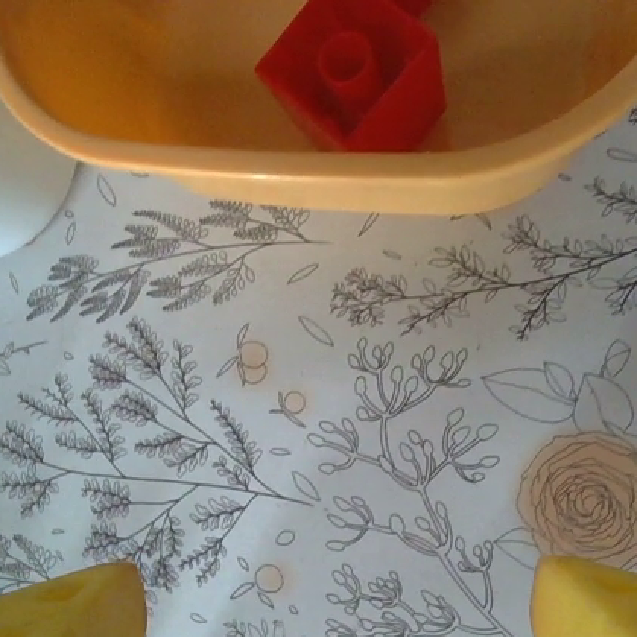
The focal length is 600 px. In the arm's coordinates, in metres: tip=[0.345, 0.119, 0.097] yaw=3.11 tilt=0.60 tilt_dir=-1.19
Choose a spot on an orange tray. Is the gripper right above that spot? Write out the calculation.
Orange tray: at (145, 91)
Spot straight below the gripper: (412, 515)
Error right in the picture ≈ -0.079 m
Error up in the picture ≈ 0.135 m
Picture right, in the arm's axes = (cos(yaw), sin(yaw)) = (cos(3.11), sin(3.11)) = (-1.000, 0.032)
Picture up, in the arm's axes = (-sin(yaw), cos(yaw)) = (-0.032, -1.000)
Move = error right × picture right + error up × picture up = -0.079 × (-1.000, 0.032) + 0.135 × (-0.032, -1.000) = (0.075, -0.138) m
Goal = tip + move = (0.345, 0.119) + (0.075, -0.138) = (0.420, -0.019) m
Distance to move = √(0.075² + (-0.138)²) = 0.157 m
Lined up (within 0.02 m)? 0.157 ≥ 0.02, so no
